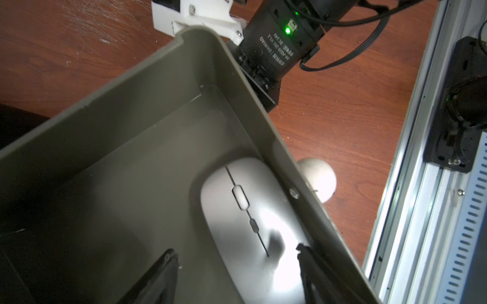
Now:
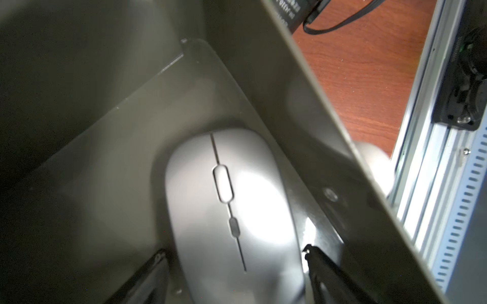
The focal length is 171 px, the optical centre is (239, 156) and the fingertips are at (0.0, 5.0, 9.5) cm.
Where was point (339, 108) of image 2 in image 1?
[333, 141]
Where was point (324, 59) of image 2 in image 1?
[320, 100]
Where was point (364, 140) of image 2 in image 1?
[357, 172]
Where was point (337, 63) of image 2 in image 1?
[332, 103]
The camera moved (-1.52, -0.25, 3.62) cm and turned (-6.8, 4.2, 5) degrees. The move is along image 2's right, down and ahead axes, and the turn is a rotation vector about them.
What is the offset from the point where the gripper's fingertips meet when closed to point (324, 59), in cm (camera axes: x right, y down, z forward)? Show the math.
In image 1: (320, 100)
Lens distortion: small
Without the rotation = (320, 100) rotated by (6.8, -4.2, -5) degrees = (303, 72)
Shift in x = 303 − 324 = -21 px
Pixels from centre = 303 − 239 = 64 px
Depth = (focal length × move right − pixels from centre × move ahead) / shift = (171 × (-1.52) − 64 × 3.62) / (-21) = (-259.92 − 231.68) / (-21) = -491.6 / (-21) = 23.4 cm
Right of the camera ≈ 11.6 cm
Down from the camera ≈ -12.5 cm
Offset = (right, down, depth) − fingertips = (11.6, -12.5, 23.4) − (0.0, 5.0, 9.5) = (11.6, -17.5, 13.9) cm
Between the fingers? no
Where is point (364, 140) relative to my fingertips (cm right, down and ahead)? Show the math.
In image 1: (357, 172)
Lens distortion: small
Without the rotation = (357, 172) rotated by (6.8, -4.2, -5) degrees = (339, 142)
Shift in x = 339 − 364 = -25 px
Pixels from centre = 339 − 239 = 100 px
Depth = (focal length × move right − pixels from centre × move ahead) / shift = (171 × (-1.52) − 100 × 3.62) / (-25) = (-259.92 − 362) / (-25) = -621.92 / (-25) = 24.9 cm
Right of the camera ≈ 18.2 cm
Down from the camera ≈ -2.1 cm
Offset = (right, down, depth) − fingertips = (18.2, -2.1, 24.9) − (0.0, 5.0, 9.5) = (18.2, -7.1, 15.4) cm
Between the fingers? no
